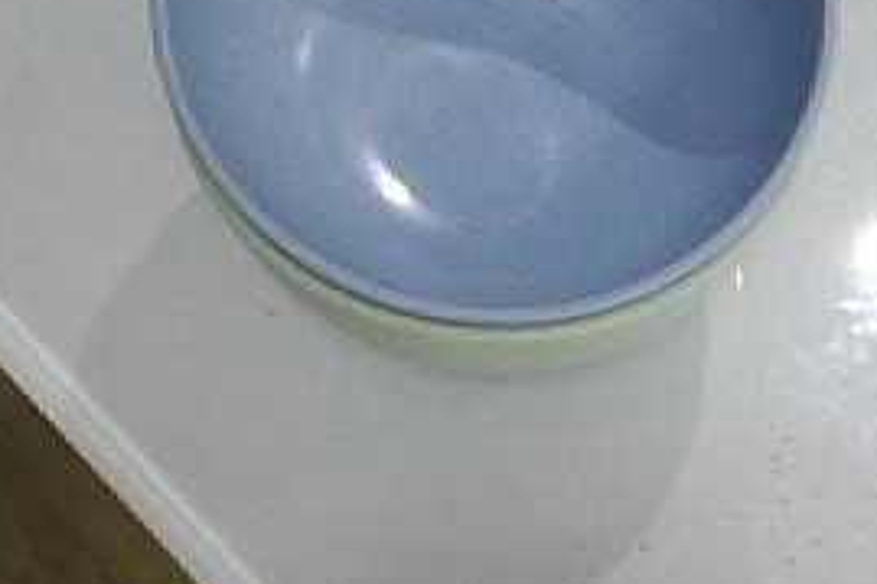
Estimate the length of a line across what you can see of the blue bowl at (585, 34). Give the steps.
True size ≈ 13.3 cm
Endpoints: (158, 34), (823, 34)
Size in the image = 823 - 158 = 665 px
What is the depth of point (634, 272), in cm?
35.1
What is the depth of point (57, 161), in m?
0.388
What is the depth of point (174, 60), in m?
0.310
